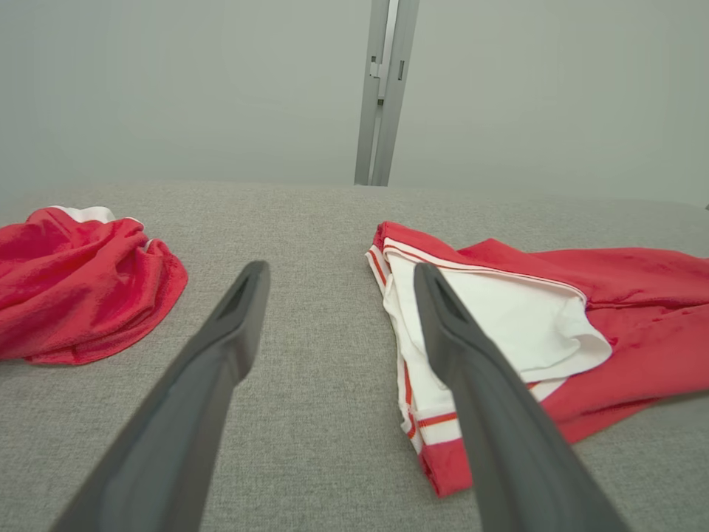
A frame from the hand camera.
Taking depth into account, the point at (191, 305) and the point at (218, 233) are 4.1 in apart.
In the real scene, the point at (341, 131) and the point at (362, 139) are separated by 2.0 in, point to point.
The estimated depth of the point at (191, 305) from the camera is 10.4 in.
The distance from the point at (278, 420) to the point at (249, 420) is 0.7 in.
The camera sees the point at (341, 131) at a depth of 29.7 in.
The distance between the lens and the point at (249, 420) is 8.1 in.
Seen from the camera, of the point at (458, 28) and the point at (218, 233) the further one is the point at (458, 28).
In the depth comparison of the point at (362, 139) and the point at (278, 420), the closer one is the point at (278, 420).
